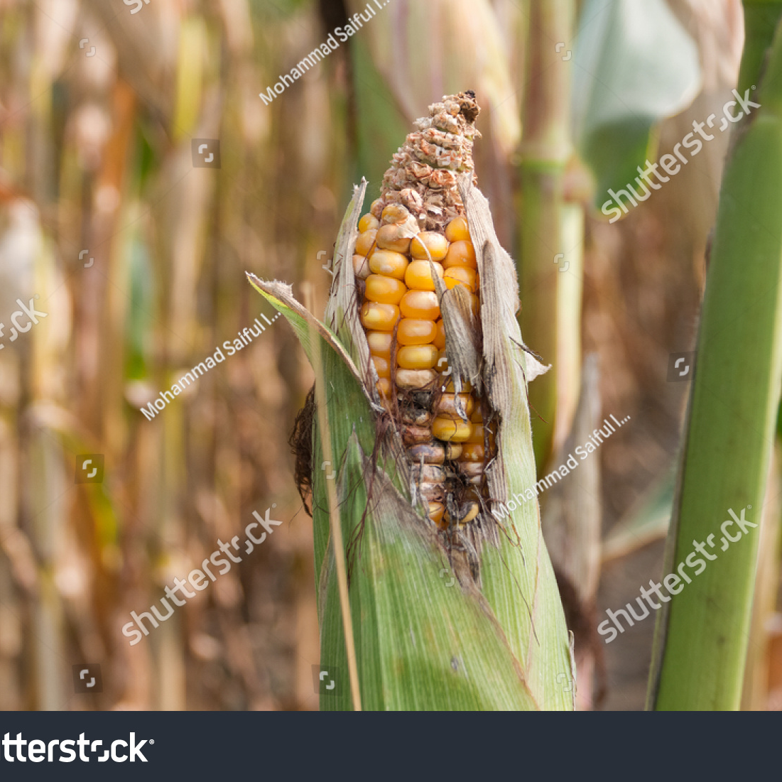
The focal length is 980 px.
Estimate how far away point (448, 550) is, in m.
0.22
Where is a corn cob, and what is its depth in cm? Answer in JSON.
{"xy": [414, 319], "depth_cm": 21.8}
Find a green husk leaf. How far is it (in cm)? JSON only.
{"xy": [407, 549], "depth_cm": 22.3}
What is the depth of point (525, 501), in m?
0.22
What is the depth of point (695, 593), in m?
0.29
